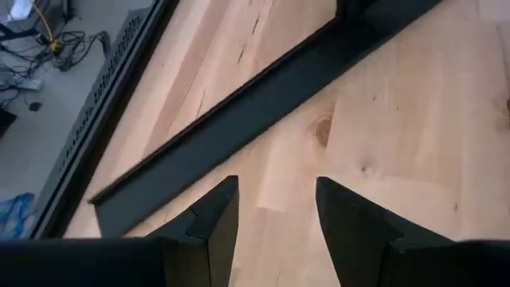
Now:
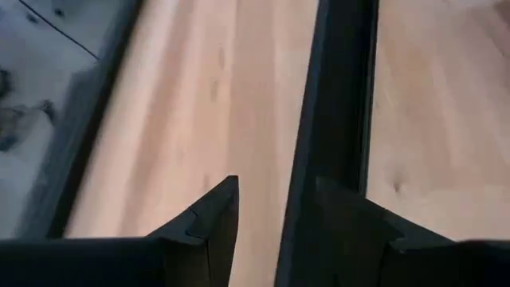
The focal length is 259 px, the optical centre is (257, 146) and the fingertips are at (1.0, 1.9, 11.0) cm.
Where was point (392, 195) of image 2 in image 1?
[357, 175]
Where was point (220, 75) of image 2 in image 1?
[249, 38]
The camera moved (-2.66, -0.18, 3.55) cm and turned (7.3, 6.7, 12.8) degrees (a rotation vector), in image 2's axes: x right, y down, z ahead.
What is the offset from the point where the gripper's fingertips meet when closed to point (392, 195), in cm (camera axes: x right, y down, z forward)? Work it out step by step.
In image 1: (357, 175)
Lens distortion: small
Without the rotation = (357, 175) rotated by (-7.3, -6.7, -12.8) degrees = (333, 188)
Parallax in x = 333 − 392 = -59 px
Pixels from centre = 333 − 257 = 76 px
Depth = (focal length × move right − pixels from centre × move ahead) / parallax = (259 × (-2.66) − 76 × 3.55) / (-59) = (-688.94 − 269.8) / (-59) = -958.74 / (-59) = 16.2 cm
Right of the camera ≈ 8.5 cm
Down from the camera ≈ 3.2 cm
Offset = (right, down, depth) − fingertips = (8.5, 3.2, 16.2) − (1.0, 1.9, 11.0) = (7.5, 1.3, 5.2) cm
Is that point where the fingertips would close? no
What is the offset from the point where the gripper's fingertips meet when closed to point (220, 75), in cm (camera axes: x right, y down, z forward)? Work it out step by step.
In image 1: (249, 38)
Lens distortion: small
Without the rotation = (249, 38) rotated by (-7.3, -6.7, -12.8) degrees = (200, 81)
Parallax in x = 200 − 220 = -20 px
Pixels from centre = 200 − 257 = -57 px
Depth = (focal length × move right − pixels from centre × move ahead) / parallax = (259 × (-2.66) − (-57) × 3.55) / (-20) = (-688.94 − (-202.35)) / (-20) = -486.59 / (-20) = 24.3 cm
Right of the camera = (x − centre x) × depth / focal length = (220 − 257) × 24.3 / 259 = -3.5 cm
Down from the camera = (y − centre y) × depth / focal length = (75 − 146) × 24.3 / 259 = -6.7 cm
Offset = (right, down, depth) − fingertips = (-3.5, -6.7, 24.3) − (1.0, 1.9, 11.0) = (-4.5, -8.6, 13.3) cm
Is that point where the fingertips would close? no
